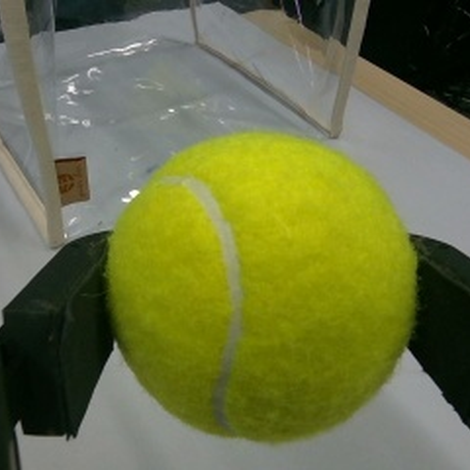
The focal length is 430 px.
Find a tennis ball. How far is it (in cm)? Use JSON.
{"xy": [261, 263], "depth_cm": 5.6}
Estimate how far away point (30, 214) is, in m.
0.276
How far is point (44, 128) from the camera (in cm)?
21.1
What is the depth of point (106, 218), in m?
0.282
